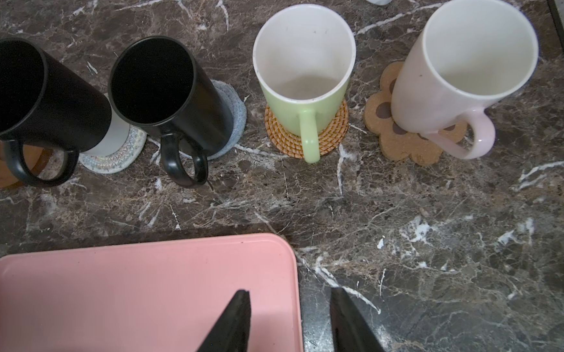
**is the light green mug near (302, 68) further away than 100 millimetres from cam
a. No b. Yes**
b

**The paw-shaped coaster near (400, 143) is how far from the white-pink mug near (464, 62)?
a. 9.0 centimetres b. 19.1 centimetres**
a

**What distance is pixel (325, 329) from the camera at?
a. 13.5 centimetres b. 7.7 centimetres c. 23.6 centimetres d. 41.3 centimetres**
c

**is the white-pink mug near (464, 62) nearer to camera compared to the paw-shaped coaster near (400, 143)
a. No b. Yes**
b

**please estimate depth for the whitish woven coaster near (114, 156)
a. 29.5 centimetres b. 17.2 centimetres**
a

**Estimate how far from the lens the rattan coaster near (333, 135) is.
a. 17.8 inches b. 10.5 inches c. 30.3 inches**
b

